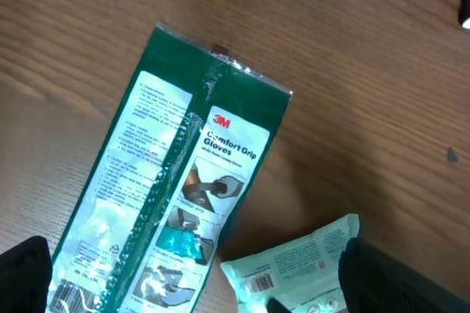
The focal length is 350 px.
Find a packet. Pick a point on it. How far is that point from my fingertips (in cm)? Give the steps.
Where the fingertips would meet: pixel (189, 257), depth ≈ 9.5 cm
Packet: pixel (198, 116), depth ≈ 30.6 cm
Forward = object depth − fingertip depth = 30.6 − 9.5 = 21.1 cm
Right of the fingertips ≈ 0.6 cm
Down from the fingertips ≈ -5.0 cm
Total distance = √(forward² + right² + down²) = √(21.1² + 0.6² + (-5.0)²) = 21.7 cm
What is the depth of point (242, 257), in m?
0.31
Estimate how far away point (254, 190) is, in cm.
32.8
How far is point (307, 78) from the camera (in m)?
0.33
